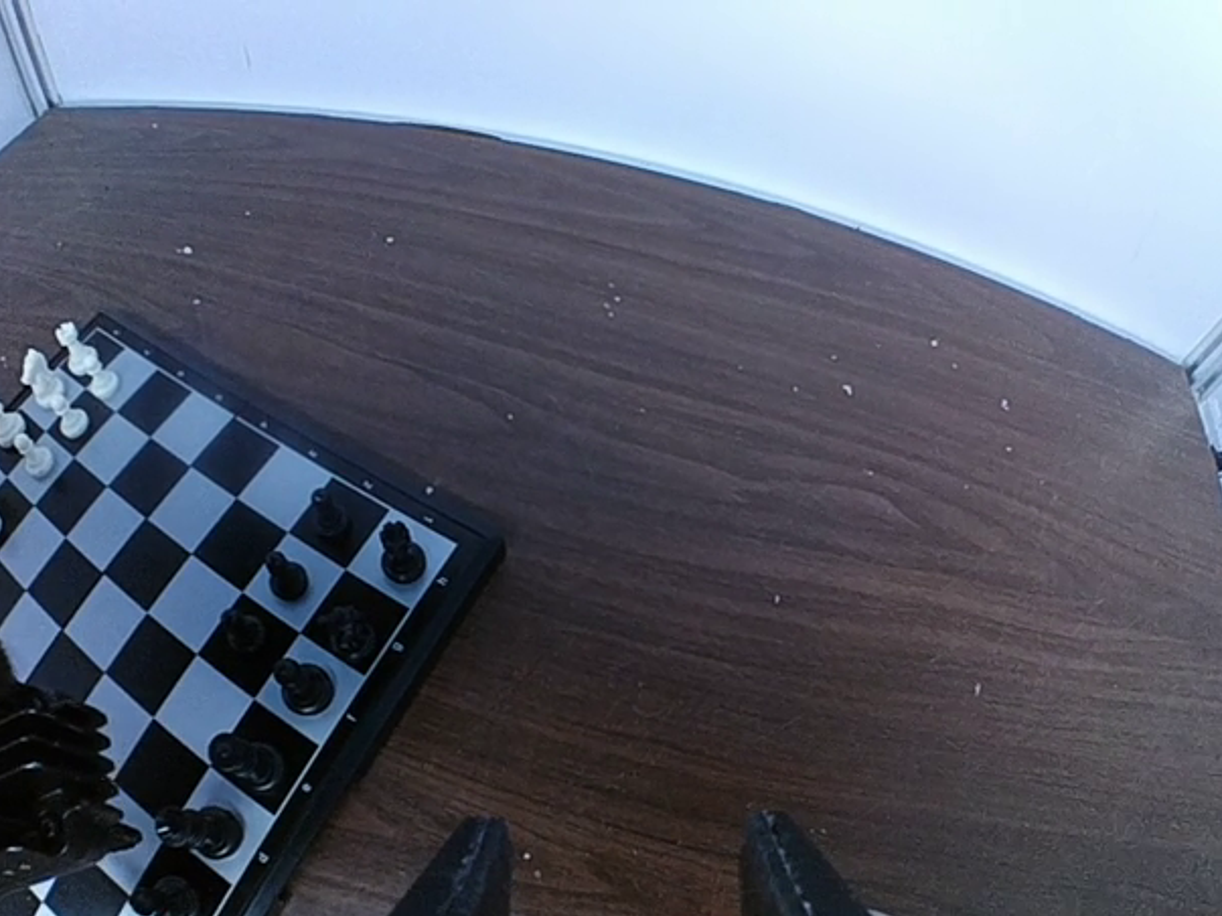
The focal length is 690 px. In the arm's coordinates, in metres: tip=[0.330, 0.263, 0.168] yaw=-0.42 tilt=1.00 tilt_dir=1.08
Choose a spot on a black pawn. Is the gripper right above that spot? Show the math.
Black pawn: pixel (400, 552)
Where the gripper would land: (583, 870)
Offset right in the picture ≈ -0.070 m
Offset up in the picture ≈ 0.111 m
Picture right, in the arm's axes = (cos(yaw), sin(yaw)) = (cos(-0.42), sin(-0.42)) = (0.913, -0.408)
Picture up, in the arm's axes = (-sin(yaw), cos(yaw)) = (0.408, 0.913)
Move = offset right · picture right + offset up · picture up = -0.070 · (0.913, -0.408) + 0.111 · (0.408, 0.913) = (-0.019, 0.130) m
Goal = tip + move = (0.330, 0.263) + (-0.019, 0.130) = (0.311, 0.393) m
Distance to move = √((-0.019)² + 0.130²) = 0.131 m
Lined up (within 0.02 m)? 0.131 ≥ 0.02, so no
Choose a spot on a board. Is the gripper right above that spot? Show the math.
Board: pixel (116, 562)
Where the gripper would land: (583, 870)
Offset right in the picture ≈ -0.204 m
Offset up in the picture ≈ 0.102 m
Picture right, in the arm's axes = (cos(yaw), sin(yaw)) = (cos(-0.42), sin(-0.42)) = (0.913, -0.408)
Picture up, in the arm's axes = (-sin(yaw), cos(yaw)) = (0.408, 0.913)
Move = offset right · picture right + offset up · picture up = -0.204 · (0.913, -0.408) + 0.102 · (0.408, 0.913) = (-0.145, 0.176) m
Goal = tip + move = (0.330, 0.263) + (-0.145, 0.176) = (0.185, 0.439) m
Distance to move = √((-0.145)² + 0.176²) = 0.228 m
Lined up (within 0.02 m)? 0.228 ≥ 0.02, so no
